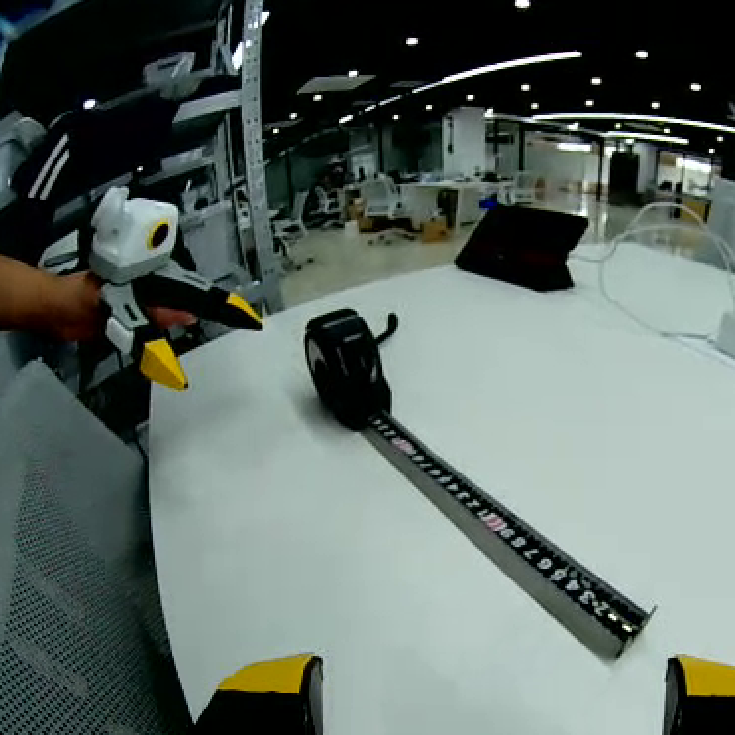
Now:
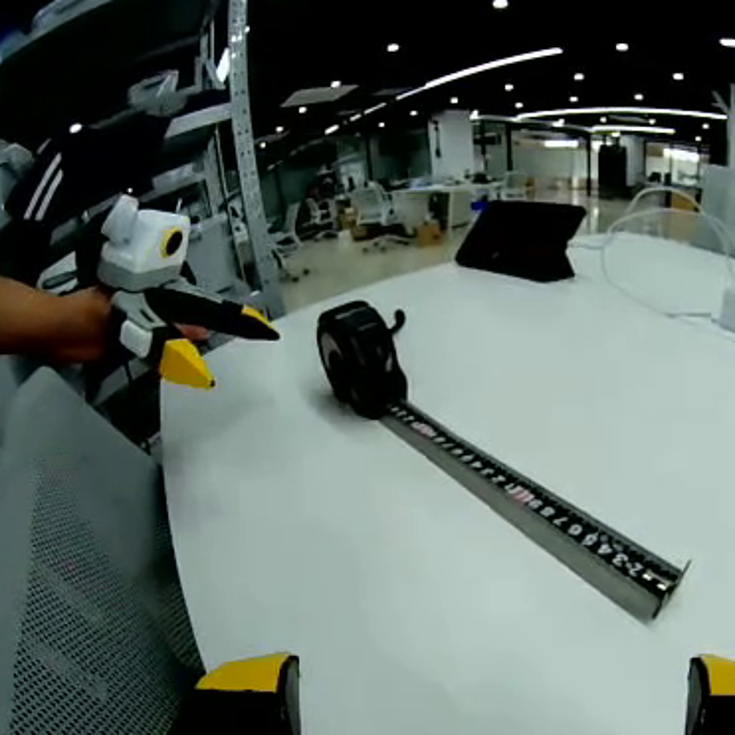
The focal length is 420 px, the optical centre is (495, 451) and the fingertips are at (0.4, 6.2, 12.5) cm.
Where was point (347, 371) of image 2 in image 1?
[331, 380]
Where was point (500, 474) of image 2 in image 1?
[475, 499]
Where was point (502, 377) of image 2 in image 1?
[488, 392]
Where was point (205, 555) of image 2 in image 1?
[186, 559]
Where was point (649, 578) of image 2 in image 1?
[614, 618]
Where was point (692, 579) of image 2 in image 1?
[657, 624]
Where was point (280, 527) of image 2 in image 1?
[256, 534]
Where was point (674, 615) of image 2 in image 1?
[638, 656]
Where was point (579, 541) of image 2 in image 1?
[548, 576]
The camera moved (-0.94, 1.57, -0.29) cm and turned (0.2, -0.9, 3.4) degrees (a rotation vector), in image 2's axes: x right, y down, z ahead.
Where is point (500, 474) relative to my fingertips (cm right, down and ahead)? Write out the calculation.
Same point in image 1: (475, 499)
Lens distortion: small
With the camera's turn undone = (475, 499) rotated by (-0.2, 0.9, -3.4) degrees = (485, 501)
Shift in y = 501 - 474 = 27 px
Pixels from centre = 501 - 451 = 50 px
Depth = (focal length * move down - pixels from centre * move ahead) / shift = (420 * 1.57 - 50 * (-0.29)) / 27 = (659.4 - (-14.5)) / 27 = 673.9 / 27 = 25.0 cm
Right of the camera = (x - centre x) * depth / focal length = (500 - 495) * 25.0 / 420 = 0.3 cm
Down from the camera = (y - centre y) * depth / focal length = (474 - 451) * 25.0 / 420 = 1.4 cm
From the fingertips = (right, down, depth) - fingertips = (0.3, 1.4, 25.0) - (0.4, 6.2, 12.5) = (-0.1, -4.8, 12.5) cm
Between the fingers? no
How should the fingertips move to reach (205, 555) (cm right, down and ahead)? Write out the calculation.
Same point in image 1: (186, 559)
Lens distortion: too large to triangulate
Depth ≈ 22.0 cm
Right of the camera ≈ -18.9 cm
Down from the camera ≈ 6.8 cm
From the fingertips = (right, down, depth) - fingertips = (-18.9, 6.8, 22.0) - (0.4, 6.2, 12.5) = (-19.3, 0.6, 9.5) cm
Between the fingers? no
